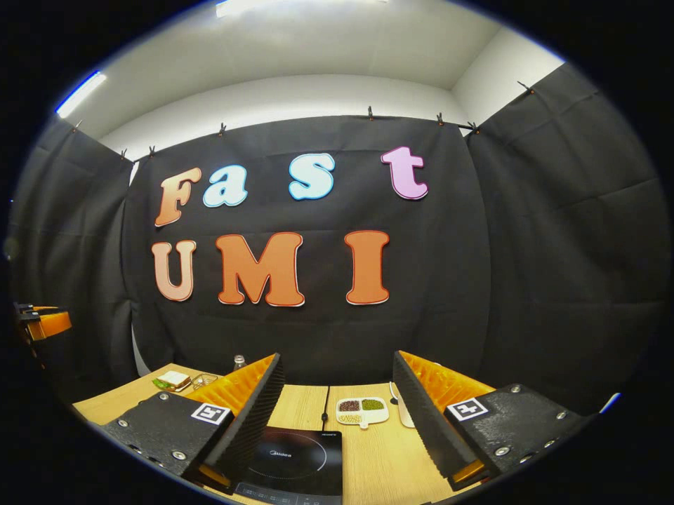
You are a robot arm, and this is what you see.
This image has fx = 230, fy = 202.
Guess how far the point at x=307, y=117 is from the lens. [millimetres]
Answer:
1045 millimetres
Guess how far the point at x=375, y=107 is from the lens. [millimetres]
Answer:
1133 millimetres
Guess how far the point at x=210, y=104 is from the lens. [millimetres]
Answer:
1126 millimetres
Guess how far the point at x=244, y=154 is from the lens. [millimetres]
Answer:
992 millimetres
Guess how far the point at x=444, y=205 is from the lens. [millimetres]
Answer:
946 millimetres
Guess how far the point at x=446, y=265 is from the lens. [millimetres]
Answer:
897 millimetres
